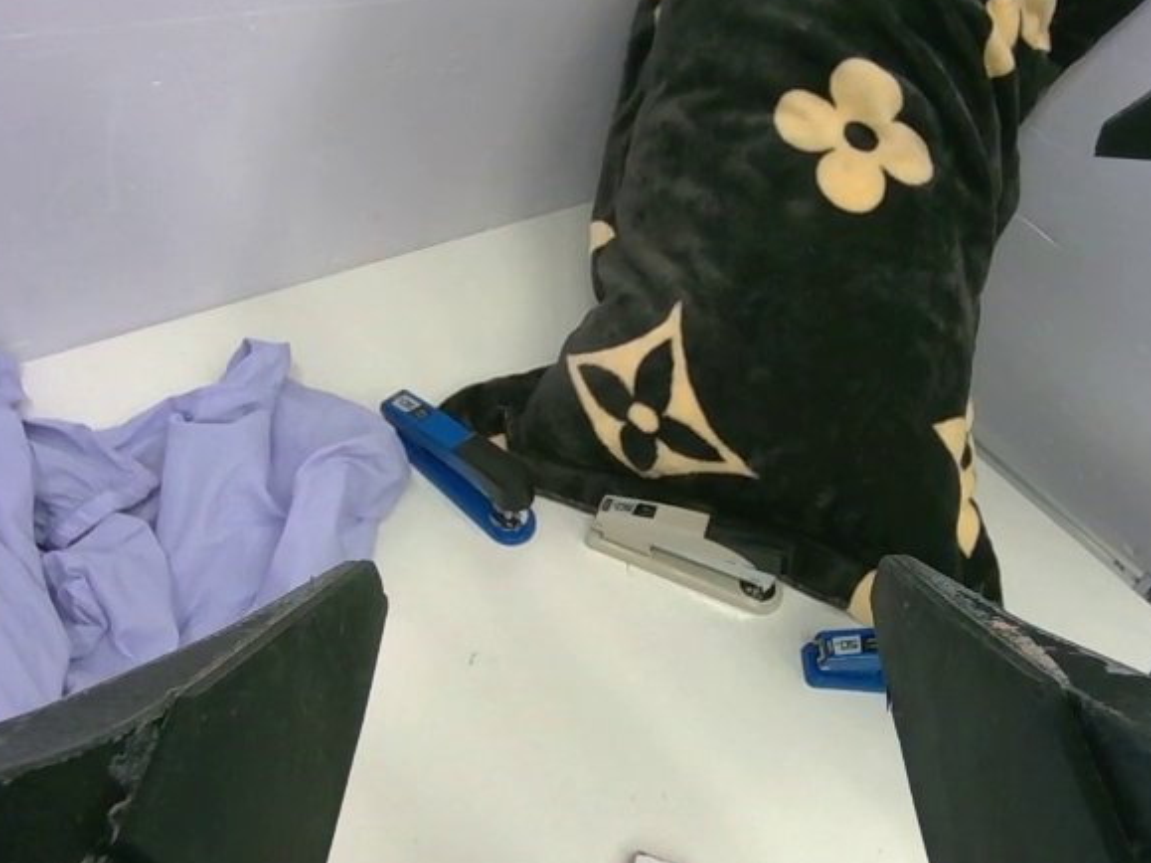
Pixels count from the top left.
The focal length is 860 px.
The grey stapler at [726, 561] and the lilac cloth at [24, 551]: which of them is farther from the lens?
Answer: the grey stapler
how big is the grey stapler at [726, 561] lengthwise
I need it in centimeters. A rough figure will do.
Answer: 14 centimeters
